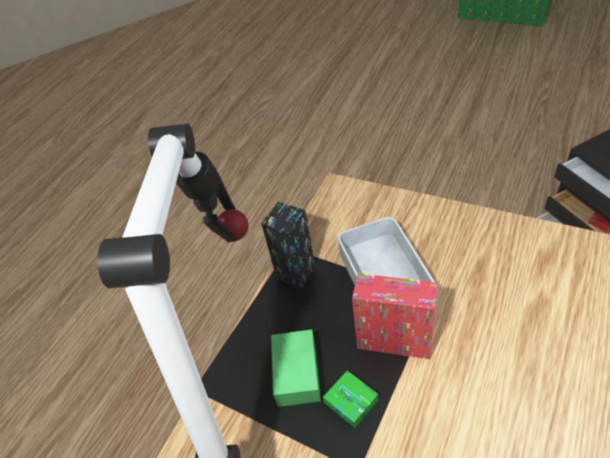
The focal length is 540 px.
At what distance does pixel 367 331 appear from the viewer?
111.2 cm

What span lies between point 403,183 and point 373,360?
1.542 metres

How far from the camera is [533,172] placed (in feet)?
8.258

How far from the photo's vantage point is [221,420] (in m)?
1.107

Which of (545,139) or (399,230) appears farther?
(545,139)

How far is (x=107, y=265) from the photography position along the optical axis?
585 millimetres

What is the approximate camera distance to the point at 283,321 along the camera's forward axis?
4.084 feet

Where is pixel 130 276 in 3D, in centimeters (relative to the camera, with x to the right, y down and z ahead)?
(-19.0, 5.2, 58.9)

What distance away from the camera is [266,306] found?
50.33 inches

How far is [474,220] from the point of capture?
4.499 feet

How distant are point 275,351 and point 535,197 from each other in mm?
1729

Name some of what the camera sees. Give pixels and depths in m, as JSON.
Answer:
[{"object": "ball", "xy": [235, 222], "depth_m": 1.108}, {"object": "box", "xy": [351, 398], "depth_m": 1.073}]

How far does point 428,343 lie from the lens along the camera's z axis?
1092mm

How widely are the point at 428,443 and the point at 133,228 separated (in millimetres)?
713

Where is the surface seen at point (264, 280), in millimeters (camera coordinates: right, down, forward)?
(-98, 126, 1330)

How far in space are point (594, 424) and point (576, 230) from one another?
0.482m

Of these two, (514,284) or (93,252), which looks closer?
(514,284)

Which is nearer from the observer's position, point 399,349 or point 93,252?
point 399,349
